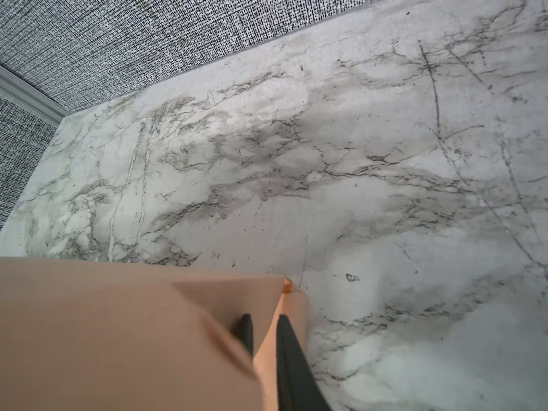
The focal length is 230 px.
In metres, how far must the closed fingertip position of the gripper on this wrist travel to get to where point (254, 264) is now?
0.106

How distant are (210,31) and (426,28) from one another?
0.295 meters

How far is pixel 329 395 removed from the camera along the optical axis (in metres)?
0.150

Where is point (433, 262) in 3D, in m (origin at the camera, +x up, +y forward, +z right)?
(-0.034, 0.153, 0.102)

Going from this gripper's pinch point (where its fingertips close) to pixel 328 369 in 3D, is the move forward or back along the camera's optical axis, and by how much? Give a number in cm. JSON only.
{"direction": "forward", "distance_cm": 5.8}

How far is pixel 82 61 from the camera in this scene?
17.03 inches

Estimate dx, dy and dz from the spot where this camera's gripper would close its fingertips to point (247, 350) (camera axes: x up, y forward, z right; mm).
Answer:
(3, -19, -4)

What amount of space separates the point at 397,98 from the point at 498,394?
195 mm

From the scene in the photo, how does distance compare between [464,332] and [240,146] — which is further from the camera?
[240,146]

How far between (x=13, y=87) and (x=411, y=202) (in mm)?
784

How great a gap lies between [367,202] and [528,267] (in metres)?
0.091

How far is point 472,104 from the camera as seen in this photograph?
178mm

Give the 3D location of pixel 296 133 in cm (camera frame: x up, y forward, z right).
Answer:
(7.0, 23.4, 2.3)

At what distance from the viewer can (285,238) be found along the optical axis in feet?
0.651

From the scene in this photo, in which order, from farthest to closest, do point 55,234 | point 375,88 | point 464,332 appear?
point 55,234
point 375,88
point 464,332

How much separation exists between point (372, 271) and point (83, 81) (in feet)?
2.121

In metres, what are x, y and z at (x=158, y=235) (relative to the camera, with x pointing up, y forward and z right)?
(-0.031, 0.259, -0.132)

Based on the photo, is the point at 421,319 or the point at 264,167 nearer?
the point at 421,319

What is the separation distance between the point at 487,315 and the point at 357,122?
0.155 meters

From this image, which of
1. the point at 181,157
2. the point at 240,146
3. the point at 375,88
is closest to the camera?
the point at 375,88

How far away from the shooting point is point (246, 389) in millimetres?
76

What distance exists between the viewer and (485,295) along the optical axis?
0.139m

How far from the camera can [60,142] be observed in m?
0.477

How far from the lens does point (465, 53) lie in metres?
0.194

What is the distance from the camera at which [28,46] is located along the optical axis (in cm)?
41.5

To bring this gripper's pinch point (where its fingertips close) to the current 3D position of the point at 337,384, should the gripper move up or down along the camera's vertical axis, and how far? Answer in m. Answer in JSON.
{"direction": "down", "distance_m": 0.058}

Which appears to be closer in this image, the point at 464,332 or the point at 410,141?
the point at 464,332
